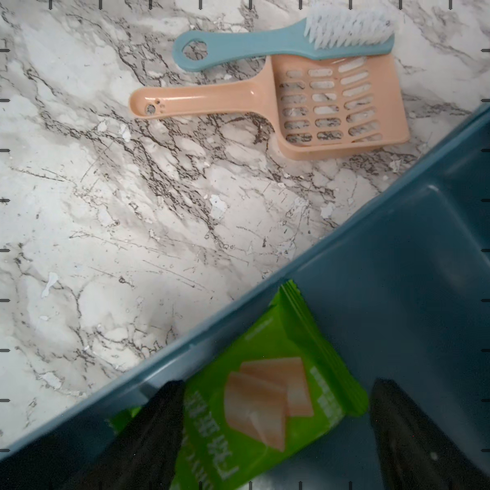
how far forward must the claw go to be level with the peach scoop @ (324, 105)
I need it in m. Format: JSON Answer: {"result_m": 0.184}
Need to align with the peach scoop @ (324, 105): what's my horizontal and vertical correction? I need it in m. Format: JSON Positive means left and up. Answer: {"left_m": -0.040, "up_m": 0.082}
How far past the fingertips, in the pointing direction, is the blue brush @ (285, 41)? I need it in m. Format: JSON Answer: {"result_m": 0.178}
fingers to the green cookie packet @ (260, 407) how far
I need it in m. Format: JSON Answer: {"result_m": 0.006}
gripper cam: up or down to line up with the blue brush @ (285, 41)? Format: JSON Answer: {"result": "up"}
